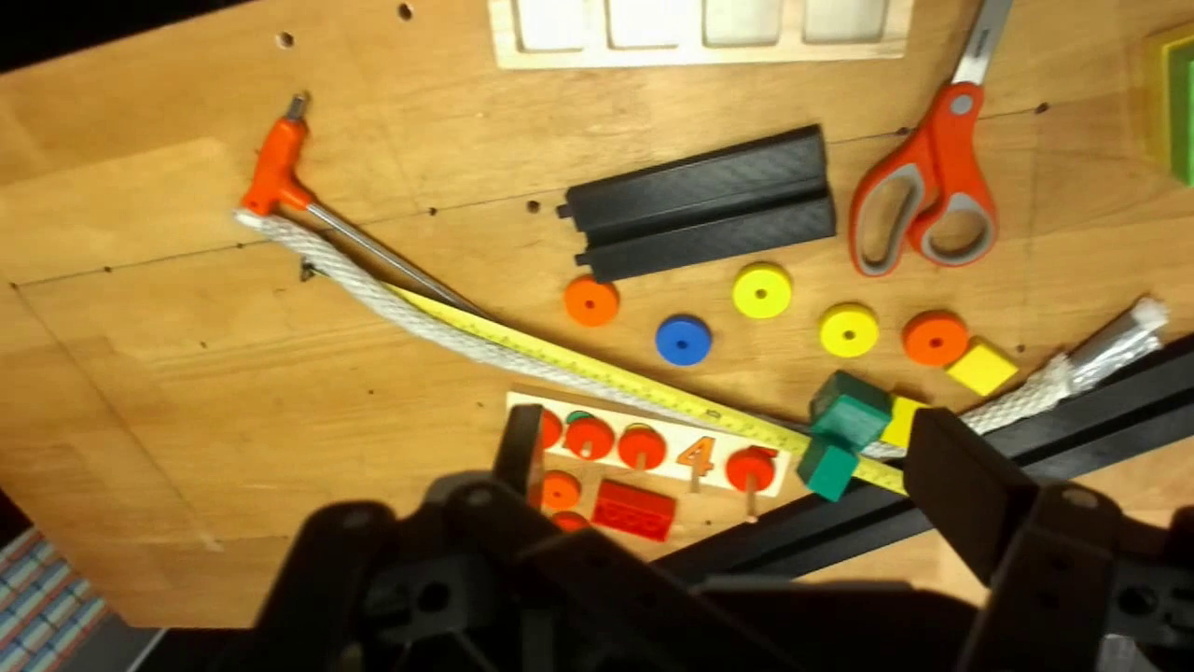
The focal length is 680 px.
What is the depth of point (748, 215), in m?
0.409
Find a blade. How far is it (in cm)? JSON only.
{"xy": [992, 34], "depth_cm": 34.1}
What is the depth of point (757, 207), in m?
0.410
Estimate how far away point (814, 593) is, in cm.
9.5
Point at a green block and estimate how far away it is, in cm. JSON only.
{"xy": [852, 404], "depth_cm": 45.2}
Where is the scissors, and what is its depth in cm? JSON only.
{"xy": [935, 164], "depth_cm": 38.0}
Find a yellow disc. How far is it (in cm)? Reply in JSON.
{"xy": [765, 283], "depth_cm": 43.6}
